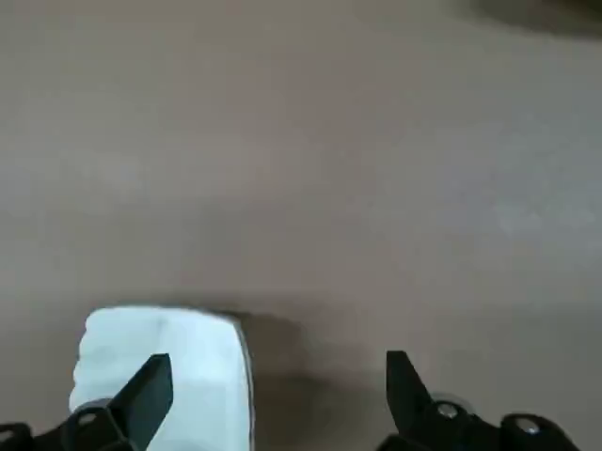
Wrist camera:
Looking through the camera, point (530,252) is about eighteen centimetres away.
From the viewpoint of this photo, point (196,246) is twenty-one centimetres away.
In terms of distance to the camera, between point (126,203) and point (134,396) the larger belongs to point (126,203).
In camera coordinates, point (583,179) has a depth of eighteen centimetres.
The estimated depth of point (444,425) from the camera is nine centimetres.
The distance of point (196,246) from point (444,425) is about sixteen centimetres.
